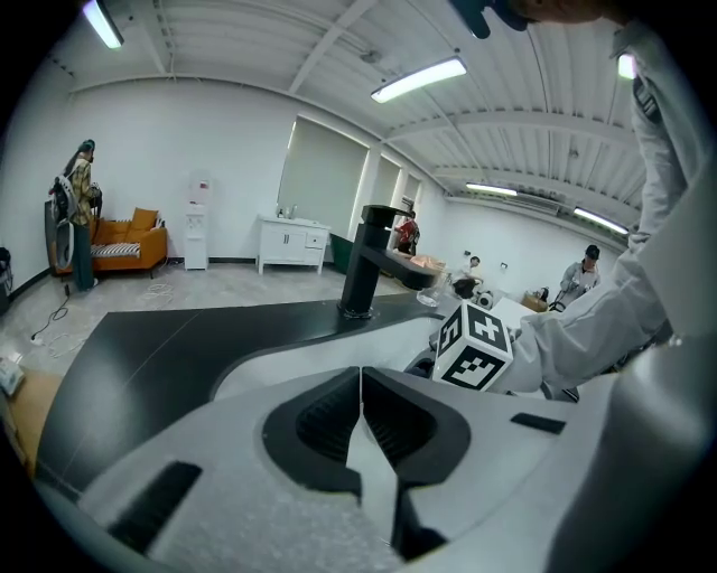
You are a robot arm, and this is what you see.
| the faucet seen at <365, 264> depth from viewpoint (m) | 0.24 |
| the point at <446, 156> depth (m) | 2.73 |
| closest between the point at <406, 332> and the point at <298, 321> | point at <298, 321> |
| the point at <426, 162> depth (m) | 3.23 |
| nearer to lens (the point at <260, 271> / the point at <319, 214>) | point at <260, 271> |
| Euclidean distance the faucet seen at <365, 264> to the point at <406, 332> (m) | 0.17 |
